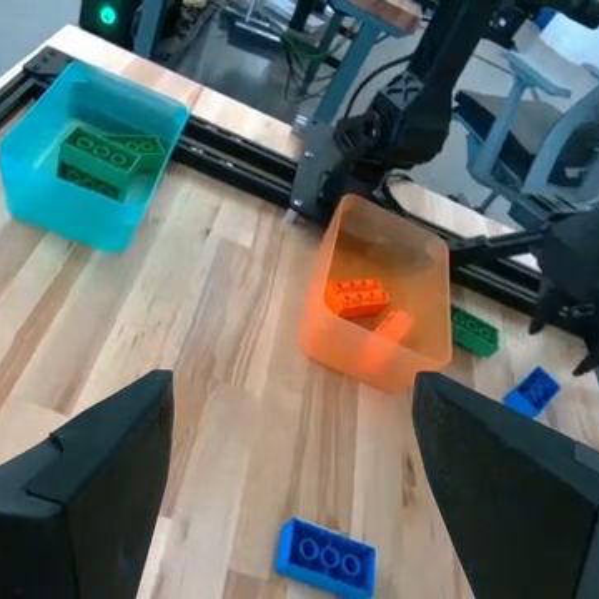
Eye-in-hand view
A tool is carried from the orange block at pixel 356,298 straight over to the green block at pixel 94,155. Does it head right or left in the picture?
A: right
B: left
B
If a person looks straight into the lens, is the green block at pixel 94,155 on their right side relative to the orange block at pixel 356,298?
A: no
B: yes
B
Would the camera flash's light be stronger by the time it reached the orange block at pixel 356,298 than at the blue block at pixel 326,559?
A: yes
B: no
B
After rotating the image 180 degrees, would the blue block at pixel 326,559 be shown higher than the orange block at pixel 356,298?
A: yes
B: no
A
